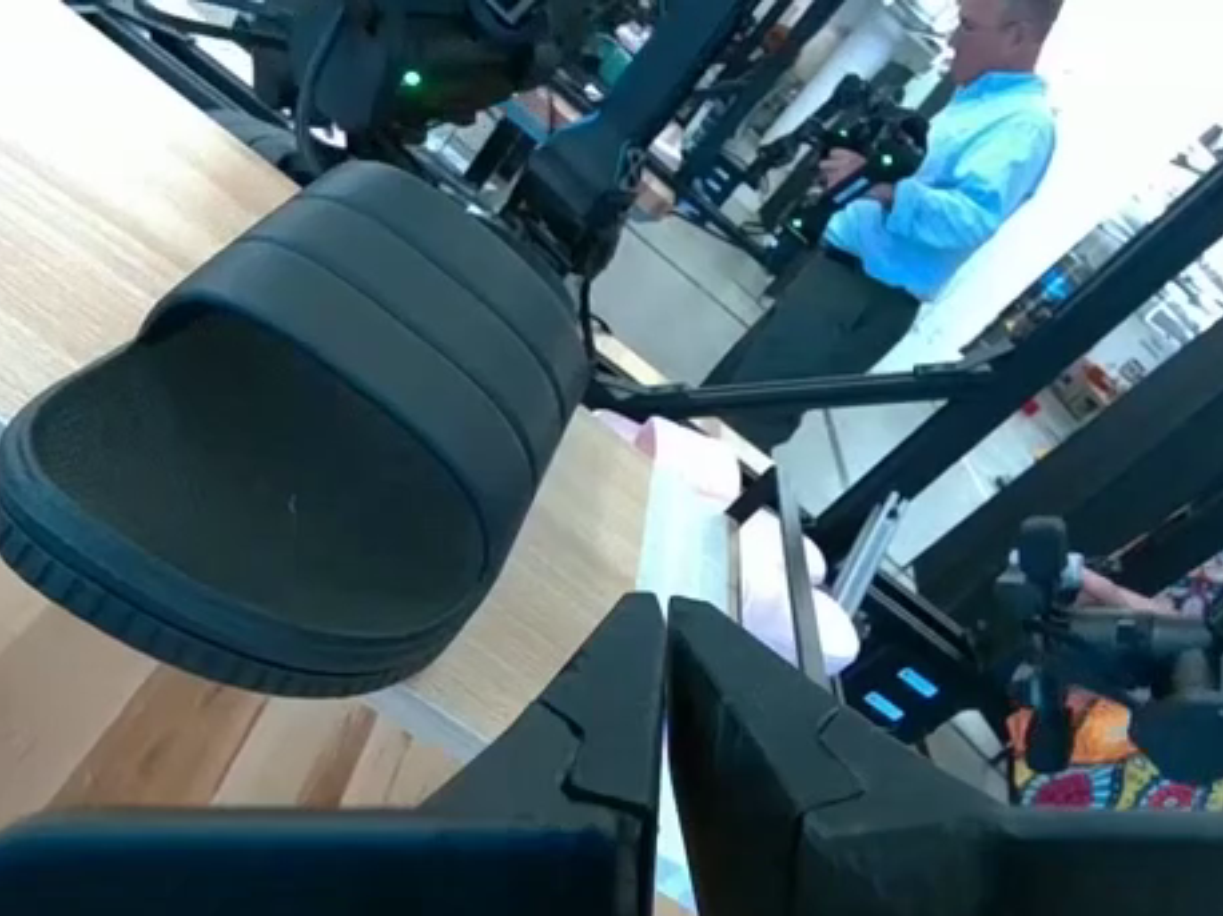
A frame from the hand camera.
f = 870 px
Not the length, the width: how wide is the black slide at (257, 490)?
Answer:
about 0.090 metres
